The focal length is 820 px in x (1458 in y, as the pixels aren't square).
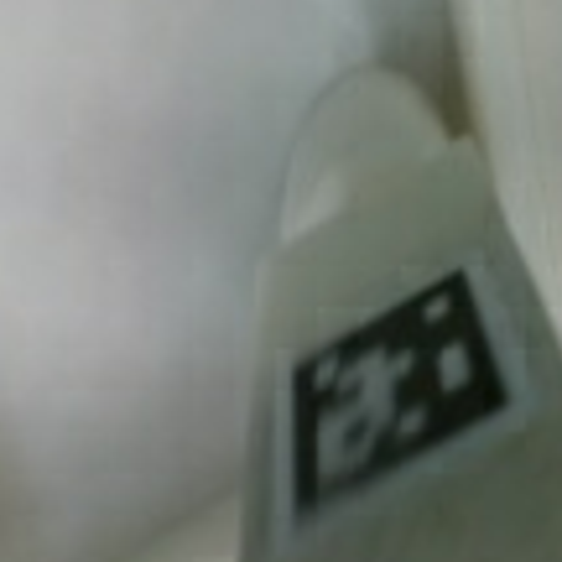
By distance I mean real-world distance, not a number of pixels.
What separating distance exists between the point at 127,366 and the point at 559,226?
0.07 meters

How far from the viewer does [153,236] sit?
0.481ft

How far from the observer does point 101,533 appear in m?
0.14

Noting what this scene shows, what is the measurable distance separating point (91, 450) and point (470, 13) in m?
0.07

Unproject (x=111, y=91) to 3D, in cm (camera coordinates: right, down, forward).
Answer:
(-2.8, -1.8, 14.3)

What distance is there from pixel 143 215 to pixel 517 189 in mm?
64

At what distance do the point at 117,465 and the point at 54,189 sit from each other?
2.7 centimetres

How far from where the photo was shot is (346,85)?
0.444 ft

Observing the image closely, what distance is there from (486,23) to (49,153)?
73mm

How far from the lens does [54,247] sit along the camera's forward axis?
0.14m

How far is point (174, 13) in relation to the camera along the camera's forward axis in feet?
0.46

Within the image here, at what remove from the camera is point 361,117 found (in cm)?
12.4

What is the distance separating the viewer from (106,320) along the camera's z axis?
0.14m

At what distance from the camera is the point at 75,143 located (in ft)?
0.47

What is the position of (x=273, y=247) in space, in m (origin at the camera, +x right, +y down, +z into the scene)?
(-0.001, -0.003, 0.145)

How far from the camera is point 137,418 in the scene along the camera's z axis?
138 millimetres

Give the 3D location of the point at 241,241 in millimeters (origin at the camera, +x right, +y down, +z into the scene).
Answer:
(-7, -4, 146)
